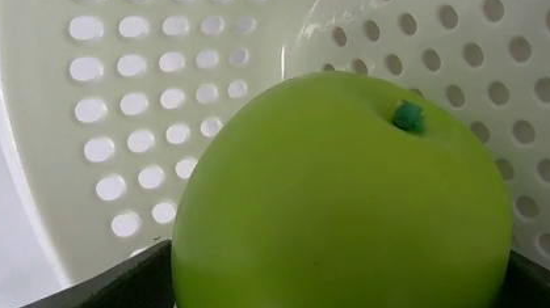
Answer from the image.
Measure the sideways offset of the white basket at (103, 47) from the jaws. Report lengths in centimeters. Approximately 6 centimeters to the left.
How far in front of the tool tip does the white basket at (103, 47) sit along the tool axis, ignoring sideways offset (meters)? Approx. 0.04 meters.
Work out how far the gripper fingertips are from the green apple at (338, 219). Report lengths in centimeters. 5 centimeters, roughly.
